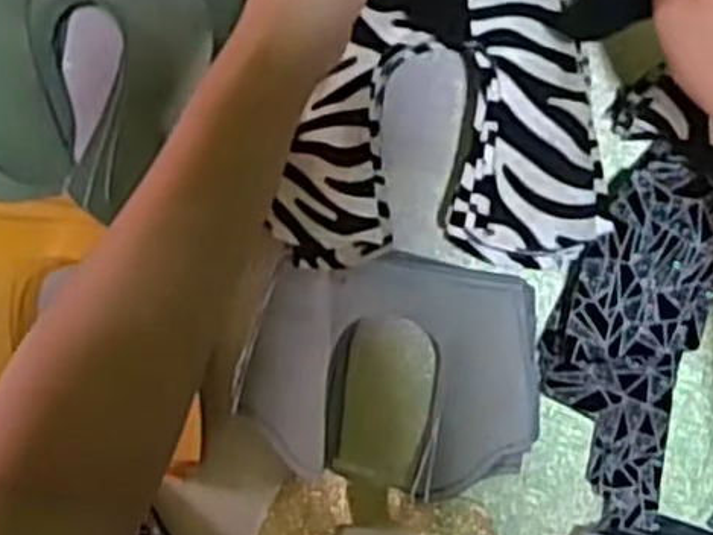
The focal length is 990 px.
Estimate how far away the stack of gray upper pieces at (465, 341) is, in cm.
53.1
